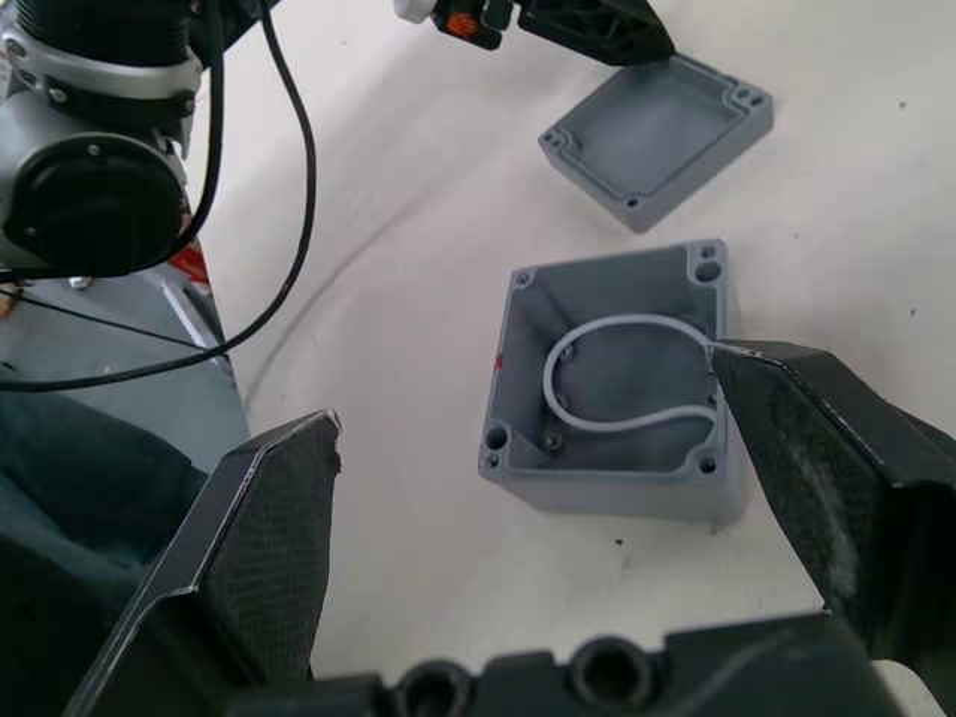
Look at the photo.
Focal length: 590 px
How wide is the shallow square grey plastic lid at (668, 123), for grasping purposes (mm)?
77 millimetres
What's the z-distance of the small square grey plastic box at (602, 387) from the camera (mm)?
213 millimetres
